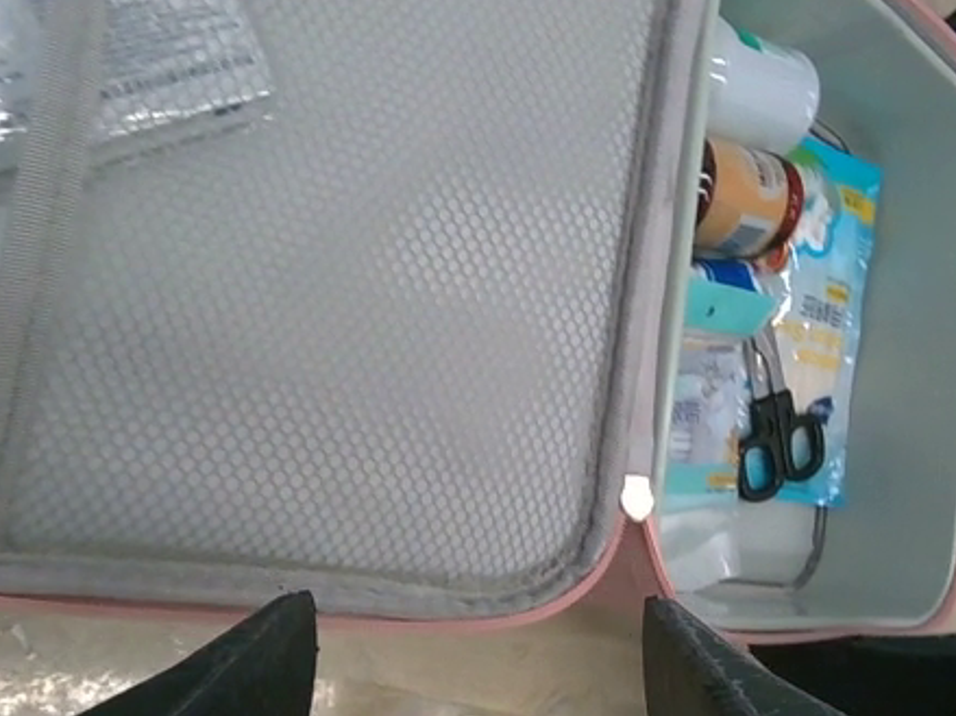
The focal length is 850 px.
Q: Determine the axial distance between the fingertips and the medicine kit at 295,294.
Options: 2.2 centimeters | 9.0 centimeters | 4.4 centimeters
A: 9.0 centimeters
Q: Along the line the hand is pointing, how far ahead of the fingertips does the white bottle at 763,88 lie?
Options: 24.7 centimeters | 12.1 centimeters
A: 24.7 centimeters
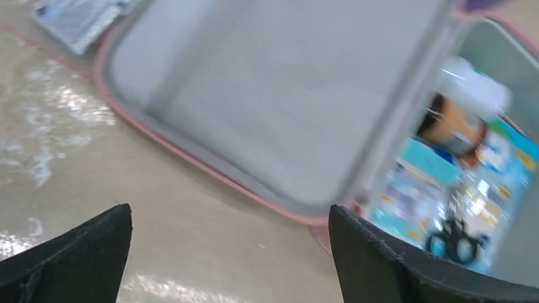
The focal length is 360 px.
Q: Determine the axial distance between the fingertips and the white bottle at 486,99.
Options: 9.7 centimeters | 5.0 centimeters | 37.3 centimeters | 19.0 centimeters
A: 19.0 centimeters
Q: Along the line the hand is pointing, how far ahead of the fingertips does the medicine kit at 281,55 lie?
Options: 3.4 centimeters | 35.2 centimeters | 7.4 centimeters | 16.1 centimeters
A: 16.1 centimeters
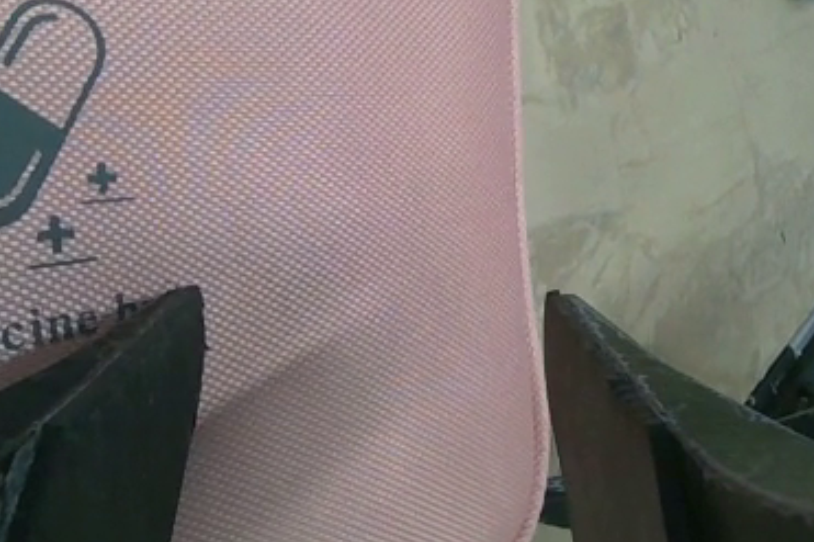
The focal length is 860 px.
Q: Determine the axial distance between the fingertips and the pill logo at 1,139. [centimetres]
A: 0.8 centimeters.
